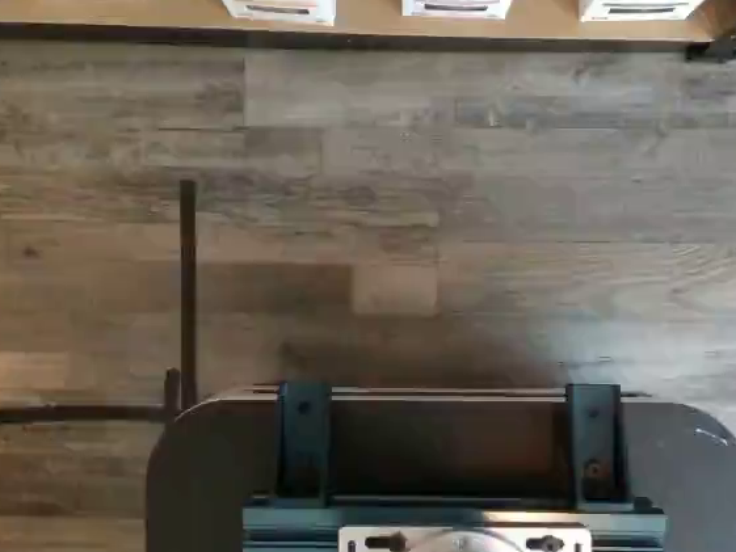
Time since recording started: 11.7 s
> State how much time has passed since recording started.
11.7 s have passed since recording started.
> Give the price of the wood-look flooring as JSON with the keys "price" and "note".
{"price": null, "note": "The price of the flooring can't be told from the photo."}
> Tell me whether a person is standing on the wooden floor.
No, there is nobody standing on the floor.
> What distance separates the surface at x=543, y=39 from the dark mount located at x=594, y=445? Round it.
Around 52 centimetres
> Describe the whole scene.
The view looks down on a floor of brownish-grey wood-look planks. Along the top is a tan surface with three white objects partly in view, and thin dark bars lie at the left. At the bottom is a dark rounded shape with two dark upright brackets and a metal assembly in front of it.
